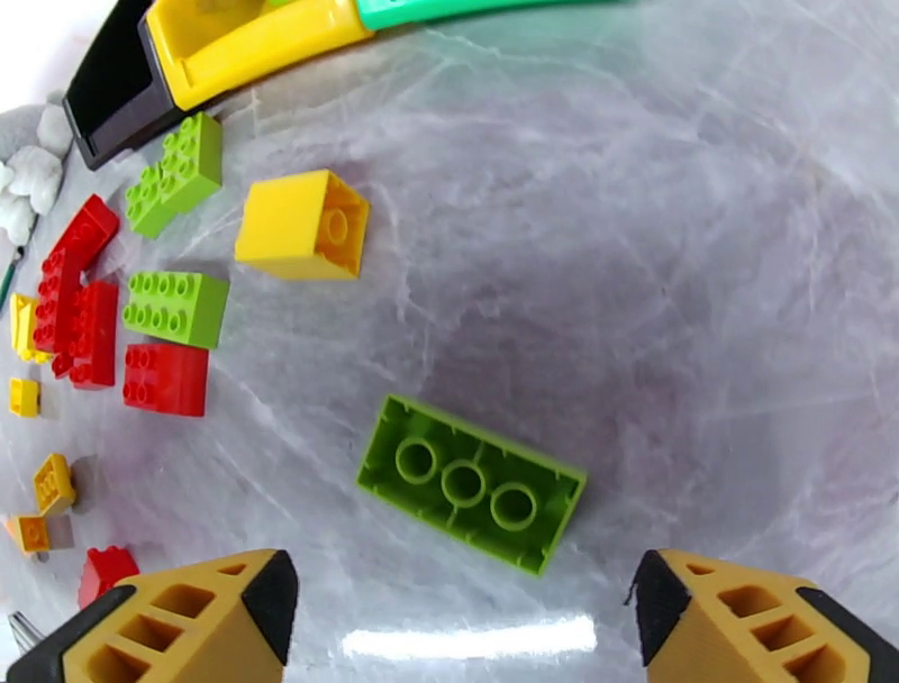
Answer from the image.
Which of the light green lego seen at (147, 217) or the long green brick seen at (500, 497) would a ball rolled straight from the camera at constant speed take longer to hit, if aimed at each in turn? The light green lego.
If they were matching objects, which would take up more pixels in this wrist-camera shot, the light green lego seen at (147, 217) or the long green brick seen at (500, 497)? The long green brick.
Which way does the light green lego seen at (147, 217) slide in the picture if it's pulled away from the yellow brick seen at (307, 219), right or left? Left.
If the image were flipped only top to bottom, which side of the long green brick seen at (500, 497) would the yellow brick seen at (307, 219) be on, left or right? Left.
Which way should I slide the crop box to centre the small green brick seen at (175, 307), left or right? Left.
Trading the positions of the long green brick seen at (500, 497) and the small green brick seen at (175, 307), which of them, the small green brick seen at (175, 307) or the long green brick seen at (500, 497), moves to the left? The long green brick.
